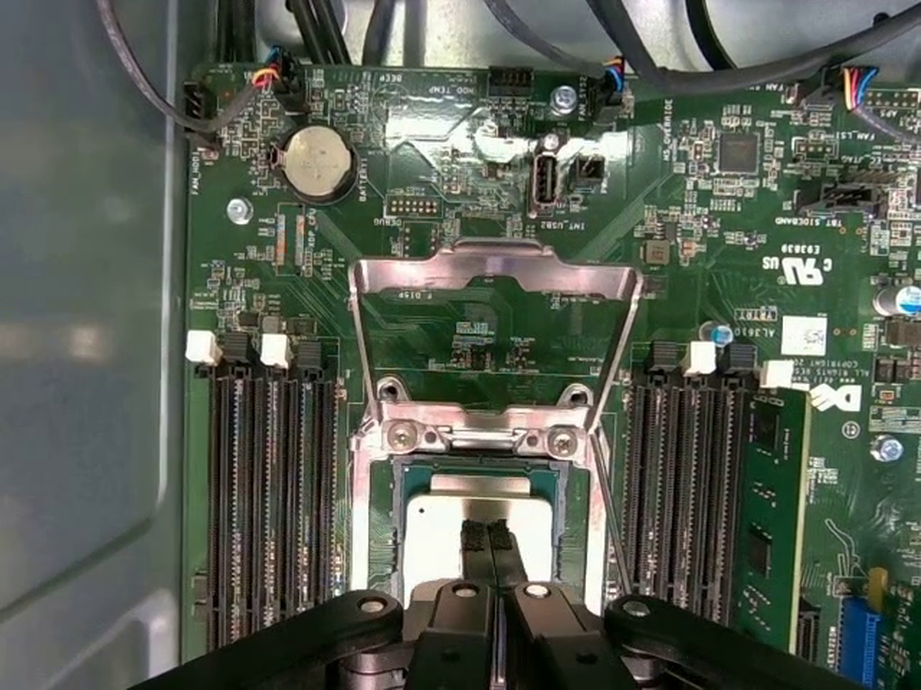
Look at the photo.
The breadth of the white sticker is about 13 millimeters.
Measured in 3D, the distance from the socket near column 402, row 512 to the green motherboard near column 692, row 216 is 123 millimeters.
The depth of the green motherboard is 168 millimeters.
